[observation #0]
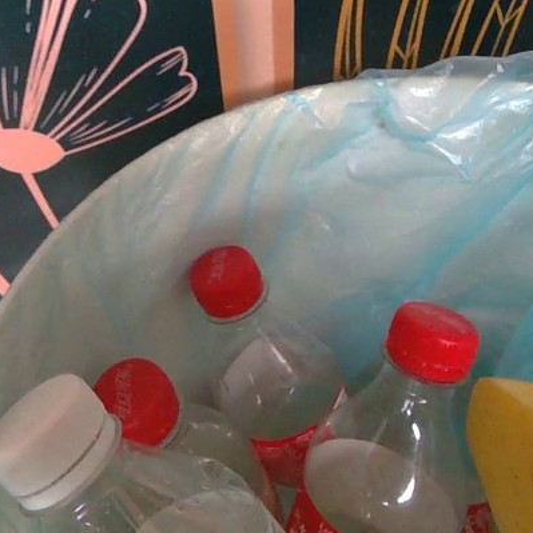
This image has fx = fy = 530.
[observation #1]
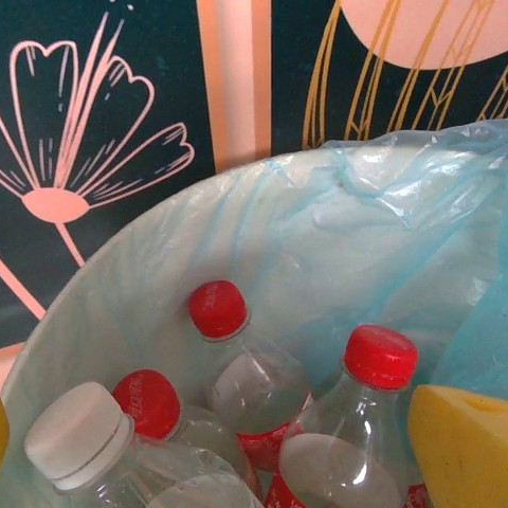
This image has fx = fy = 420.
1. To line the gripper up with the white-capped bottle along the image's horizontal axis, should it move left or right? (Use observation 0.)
left
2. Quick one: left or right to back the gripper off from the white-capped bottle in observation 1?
right
